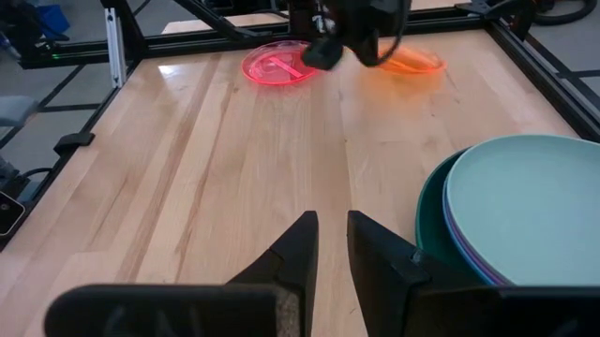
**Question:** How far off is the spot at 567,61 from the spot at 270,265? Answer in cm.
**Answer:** 268.6 cm

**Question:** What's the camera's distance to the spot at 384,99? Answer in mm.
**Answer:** 480 mm

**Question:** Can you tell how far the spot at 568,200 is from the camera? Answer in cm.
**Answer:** 28.0 cm

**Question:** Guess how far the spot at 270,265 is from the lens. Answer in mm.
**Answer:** 66 mm

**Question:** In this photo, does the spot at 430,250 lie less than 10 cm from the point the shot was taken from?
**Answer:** no

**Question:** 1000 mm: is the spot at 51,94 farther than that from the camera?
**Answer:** yes

